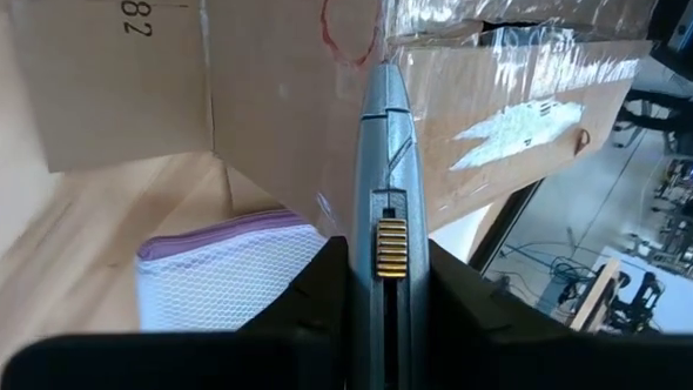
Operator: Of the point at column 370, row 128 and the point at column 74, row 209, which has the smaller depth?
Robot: The closer one is the point at column 370, row 128.
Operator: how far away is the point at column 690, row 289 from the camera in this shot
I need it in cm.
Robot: The camera is 326.1 centimeters from the point at column 690, row 289.
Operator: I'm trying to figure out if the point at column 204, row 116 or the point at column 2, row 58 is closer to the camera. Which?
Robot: It's the point at column 2, row 58.
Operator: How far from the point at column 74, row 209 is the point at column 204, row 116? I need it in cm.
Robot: Somewhere around 7.8 centimeters.
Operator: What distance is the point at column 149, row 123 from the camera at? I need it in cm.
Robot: That's 19.2 centimeters.
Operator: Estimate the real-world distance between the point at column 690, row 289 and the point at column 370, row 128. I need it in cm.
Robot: Estimated: 442.5 centimeters.
